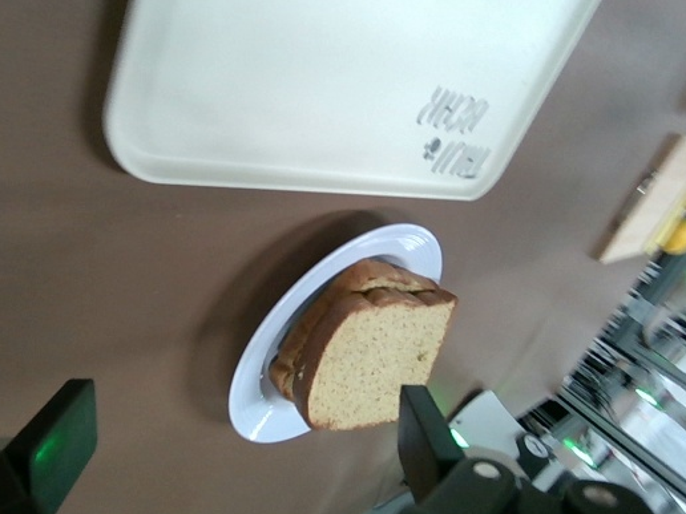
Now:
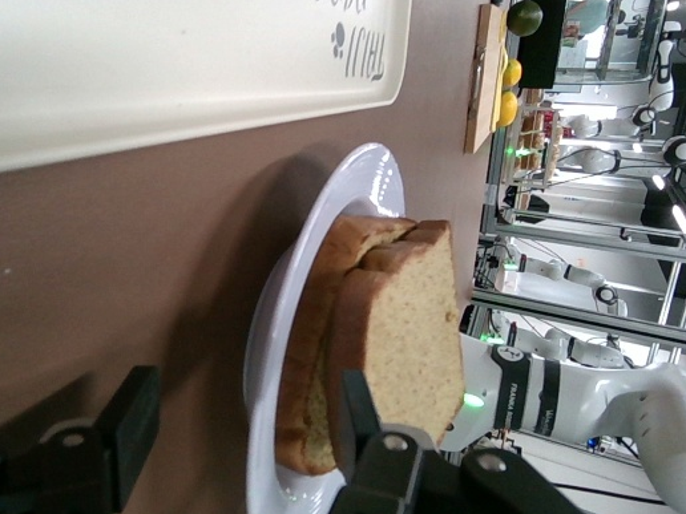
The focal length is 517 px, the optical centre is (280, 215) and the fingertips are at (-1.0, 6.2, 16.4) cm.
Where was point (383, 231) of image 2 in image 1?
[397, 281]
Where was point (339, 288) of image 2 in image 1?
[341, 298]
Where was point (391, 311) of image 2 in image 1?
[364, 326]
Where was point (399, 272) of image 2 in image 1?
[383, 308]
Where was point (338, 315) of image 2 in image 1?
[330, 311]
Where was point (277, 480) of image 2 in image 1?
[258, 382]
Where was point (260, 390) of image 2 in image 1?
[264, 324]
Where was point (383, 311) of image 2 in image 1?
[357, 323]
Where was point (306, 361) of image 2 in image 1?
[308, 329]
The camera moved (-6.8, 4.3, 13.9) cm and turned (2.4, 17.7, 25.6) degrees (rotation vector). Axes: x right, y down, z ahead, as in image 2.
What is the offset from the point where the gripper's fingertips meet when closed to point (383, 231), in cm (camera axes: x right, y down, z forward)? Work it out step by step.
In image 1: (397, 281)
Lens distortion: small
Without the rotation = (397, 281) rotated by (-2.4, -17.7, -25.6) degrees = (262, 279)
Shift in x = 262 - 383 = -121 px
Pixels from centre = 262 - 280 = -18 px
Depth = (focal length × move right - pixels from centre × move ahead) / shift = (517 × (-6.8) - (-18) × 13.9) / (-121) = (-3515.6 - (-250.2)) / (-121) = -3265.4 / (-121) = 27.0 cm
Right of the camera = (x - centre x) × depth / focal length = (383 - 280) × 27.0 / 517 = 5.4 cm
Down from the camera = (y - centre y) × depth / focal length = (231 - 215) × 27.0 / 517 = 0.8 cm
Offset = (right, down, depth) - fingertips = (5.4, 0.8, 27.0) - (-1.0, 6.2, 16.4) = (6.4, -5.4, 10.6) cm
Is that point where the fingertips would close? no
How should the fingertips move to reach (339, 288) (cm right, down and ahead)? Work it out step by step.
In image 1: (341, 298)
Lens distortion: small
Without the rotation = (341, 298) rotated by (-2.4, -17.7, -25.6) degrees = (220, 320)
Shift in x = 220 - 339 = -119 px
Pixels from centre = 220 - 280 = -60 px
Depth = (focal length × move right - pixels from centre × move ahead) / shift = (517 × (-6.8) - (-60) × 13.9) / (-119) = (-3515.6 - (-834)) / (-119) = -2681.6 / (-119) = 22.5 cm
Right of the camera = (x - centre x) × depth / focal length = (339 - 280) × 22.5 / 517 = 2.6 cm
Down from the camera = (y - centre y) × depth / focal length = (288 - 215) × 22.5 / 517 = 3.2 cm
Offset = (right, down, depth) - fingertips = (2.6, 3.2, 22.5) - (-1.0, 6.2, 16.4) = (3.6, -3.0, 6.1) cm
Is that point where the fingertips would close? no
